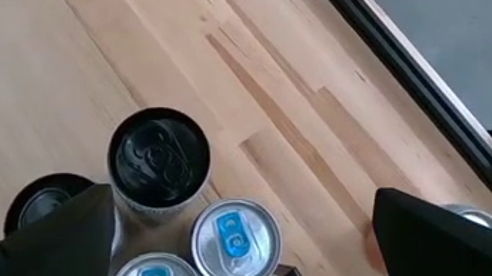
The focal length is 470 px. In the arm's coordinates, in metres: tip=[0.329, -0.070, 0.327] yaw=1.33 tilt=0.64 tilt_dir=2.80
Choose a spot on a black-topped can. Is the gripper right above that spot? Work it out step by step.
Black-topped can: pixel (160, 145)
Going straight down, the gripper lands at: (209, 234)
Error right in the image ≈ -0.028 m
Error up in the image ≈ 0.046 m
Image right, in the arm's axes = (cos(yaw), sin(yaw)) = (cos(1.33), sin(1.33)) = (0.238, 0.971)
Image up, in the arm's axes = (-sin(yaw), cos(yaw)) = (-0.971, 0.238)
Move = error right × image right + error up × image up = -0.028 × (0.238, 0.971) + 0.046 × (-0.971, 0.238) = (-0.051, -0.016) m
Goal = tip + move = (0.329, -0.070) + (-0.051, -0.016) = (0.278, -0.086) m
Distance to move = √((-0.051)² + (-0.016)²) = 0.053 m
Lined up (within 0.02 m)? 0.053 ≥ 0.02, so no
